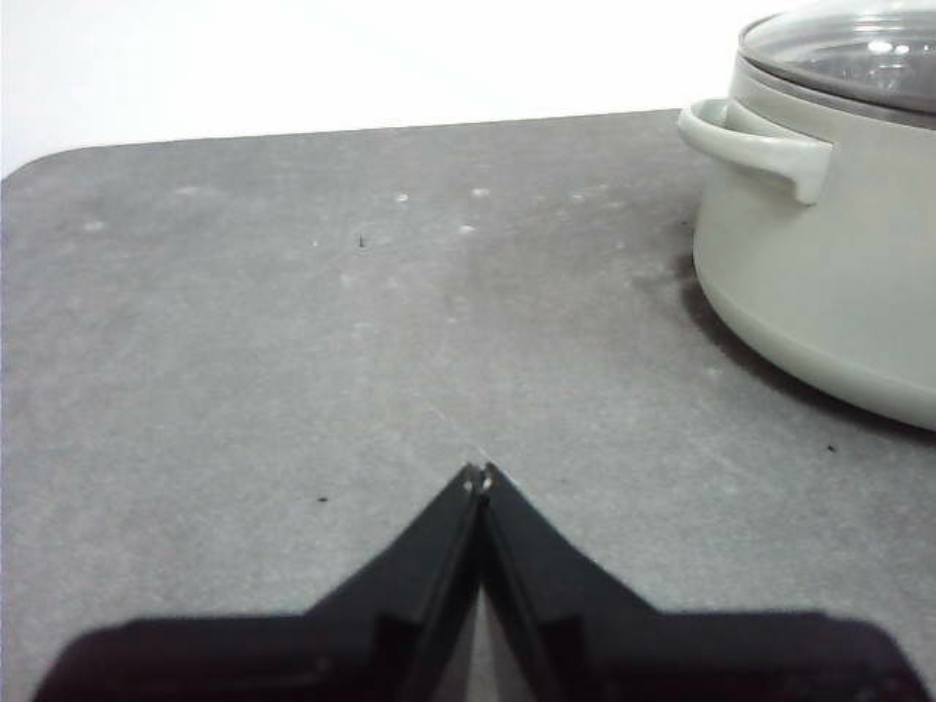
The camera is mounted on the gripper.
### To grab the lid at (859,50), should the gripper move toward the left or right side of the image?
right

### Suppose the image is mirrored across its vertical midline. Is the lid at (859,50) then left or right of centre?
left

### Would rotating the camera to the right push the pot at (813,247) further from the centre of view?
no

